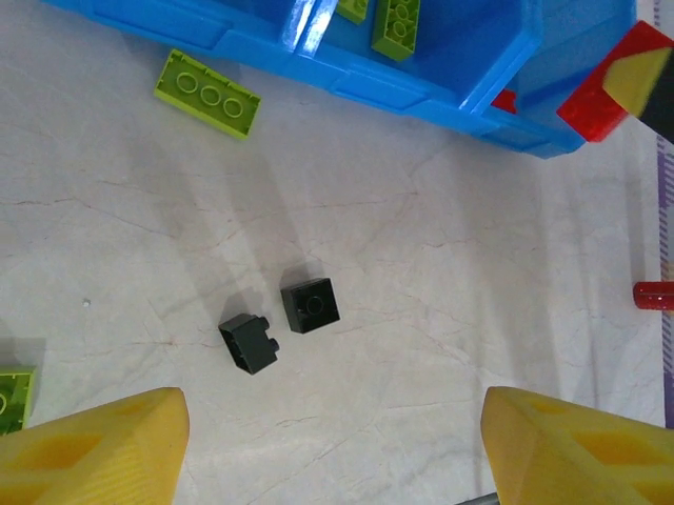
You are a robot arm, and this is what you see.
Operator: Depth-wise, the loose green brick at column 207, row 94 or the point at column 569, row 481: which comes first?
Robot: Between the loose green brick at column 207, row 94 and the point at column 569, row 481, the one more in the foreground is the point at column 569, row 481.
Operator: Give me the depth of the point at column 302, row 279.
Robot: The camera sees the point at column 302, row 279 at a depth of 31.0cm.
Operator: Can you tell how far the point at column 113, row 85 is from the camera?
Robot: From the lens, the point at column 113, row 85 is about 25.2cm away.
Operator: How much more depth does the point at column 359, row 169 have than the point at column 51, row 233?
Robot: The depth of the point at column 359, row 169 minus the depth of the point at column 51, row 233 comes out to 11.0cm.
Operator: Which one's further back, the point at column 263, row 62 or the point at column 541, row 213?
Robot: Of the point at column 263, row 62 and the point at column 541, row 213, the one farther from the camera is the point at column 541, row 213.
